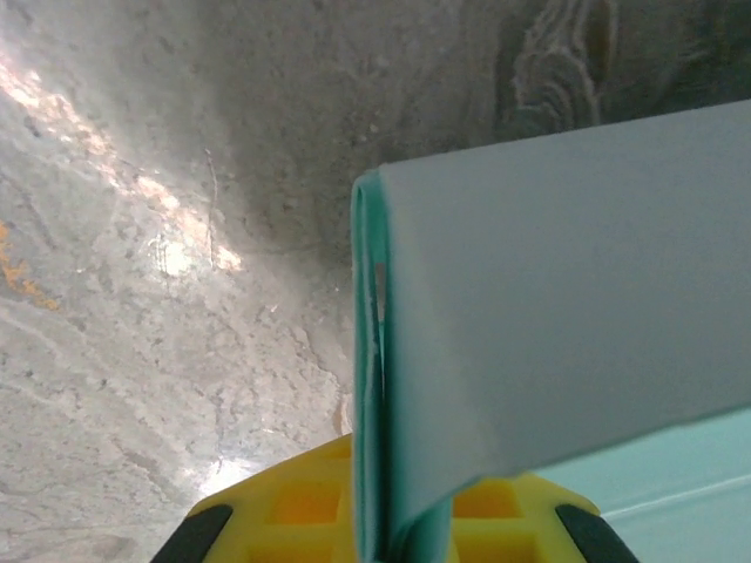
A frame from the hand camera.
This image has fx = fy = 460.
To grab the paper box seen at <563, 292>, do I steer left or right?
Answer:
right
